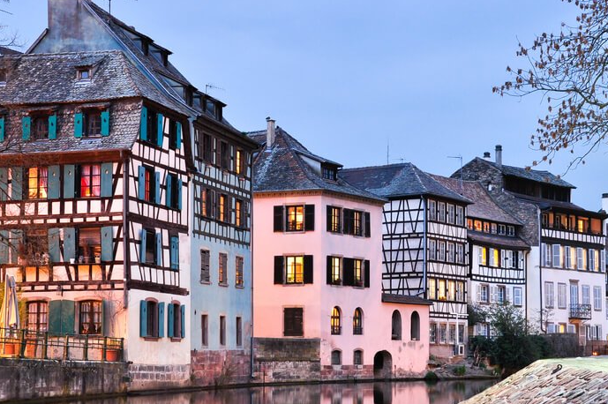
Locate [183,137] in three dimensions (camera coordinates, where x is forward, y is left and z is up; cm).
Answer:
(4776, 496, 266)

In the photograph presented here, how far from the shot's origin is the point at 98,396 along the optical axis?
125 ft

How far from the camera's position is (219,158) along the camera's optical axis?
171ft

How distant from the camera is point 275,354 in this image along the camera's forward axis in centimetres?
5423

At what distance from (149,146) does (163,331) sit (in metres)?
7.17

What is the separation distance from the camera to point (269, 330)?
5845 cm

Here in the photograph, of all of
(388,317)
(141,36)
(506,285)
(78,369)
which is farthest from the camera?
(506,285)

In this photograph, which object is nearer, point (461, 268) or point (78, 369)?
point (78, 369)

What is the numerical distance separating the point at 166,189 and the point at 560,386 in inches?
1164

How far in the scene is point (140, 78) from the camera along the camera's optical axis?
1806 inches

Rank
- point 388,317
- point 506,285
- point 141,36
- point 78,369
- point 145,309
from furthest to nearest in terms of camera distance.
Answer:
point 506,285 → point 388,317 → point 141,36 → point 145,309 → point 78,369

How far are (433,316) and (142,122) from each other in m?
29.7

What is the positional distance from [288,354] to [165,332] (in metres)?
11.0

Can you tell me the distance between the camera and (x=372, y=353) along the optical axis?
199 feet

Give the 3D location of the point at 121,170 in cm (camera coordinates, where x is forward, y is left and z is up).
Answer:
(4305, 675, 115)

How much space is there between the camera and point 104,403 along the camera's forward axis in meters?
35.0

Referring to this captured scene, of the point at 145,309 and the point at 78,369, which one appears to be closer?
the point at 78,369

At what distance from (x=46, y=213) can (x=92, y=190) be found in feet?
6.59

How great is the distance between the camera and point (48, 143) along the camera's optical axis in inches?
1740

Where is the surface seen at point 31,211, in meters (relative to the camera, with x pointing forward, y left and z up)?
(44.21, 10.34, -0.36)

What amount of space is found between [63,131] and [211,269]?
9.81m

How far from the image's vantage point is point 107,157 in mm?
43239
